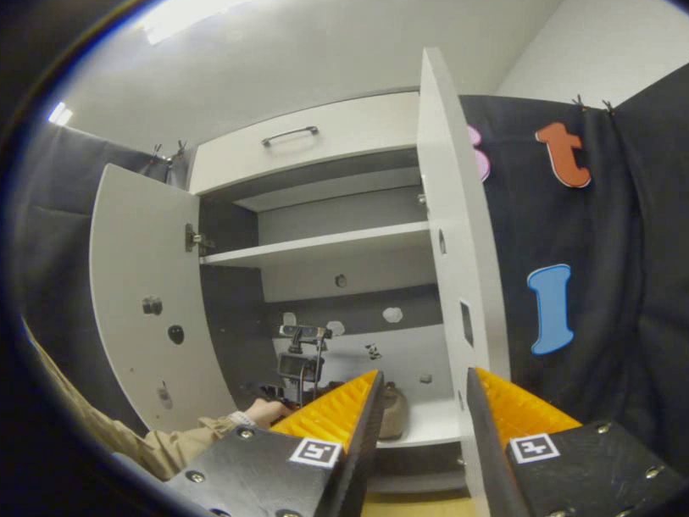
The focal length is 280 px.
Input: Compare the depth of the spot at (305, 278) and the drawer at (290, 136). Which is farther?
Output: As for the spot at (305, 278) and the drawer at (290, 136), the farther away is the spot at (305, 278).
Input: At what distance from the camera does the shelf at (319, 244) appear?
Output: The distance from the camera to the shelf at (319, 244) is 18.5 inches.
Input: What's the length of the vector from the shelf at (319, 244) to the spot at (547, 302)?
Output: The real-world distance between the shelf at (319, 244) and the spot at (547, 302) is approximately 23.7 inches.
